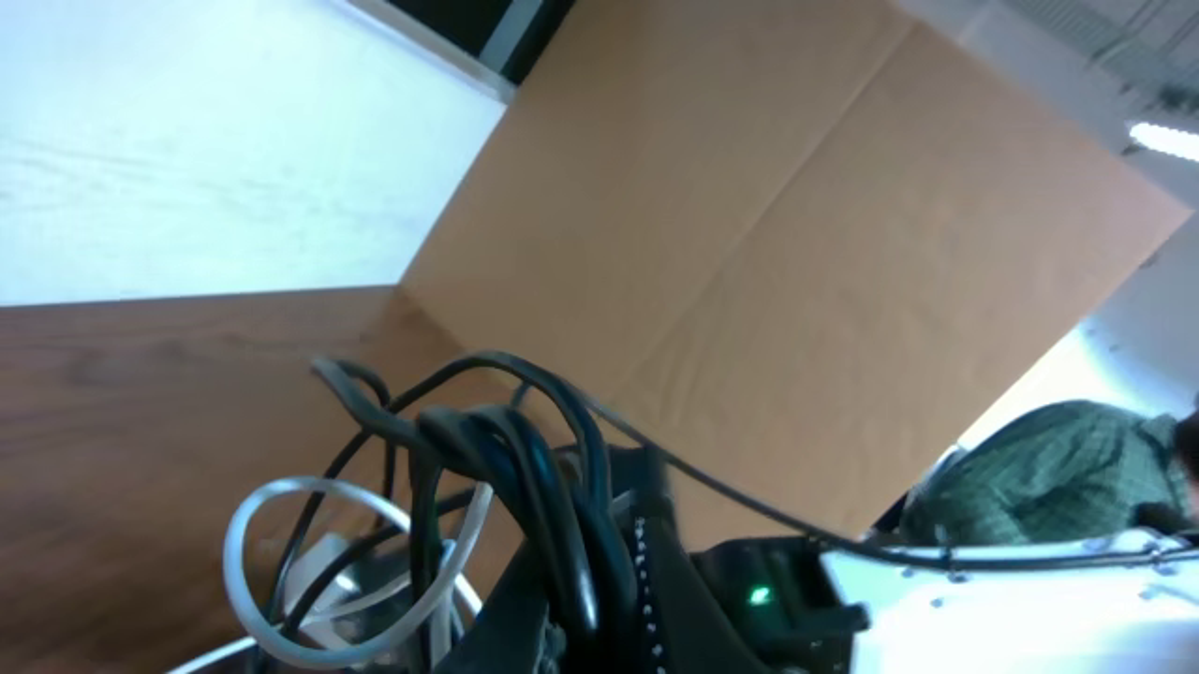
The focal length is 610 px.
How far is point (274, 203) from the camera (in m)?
0.69
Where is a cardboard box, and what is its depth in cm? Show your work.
Location: (784, 231)
Edges: (526, 83), (1012, 381)
Apparent span = sqrt((1012 - 526)**2 + (381 - 83)**2) = 570 px
Physical span ~ 80.7 cm
Distance from the camera = focal length * physical span / apparent span = 610 * 80.7 / 570 = 86.4 cm
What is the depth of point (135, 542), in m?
0.43
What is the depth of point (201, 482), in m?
0.50
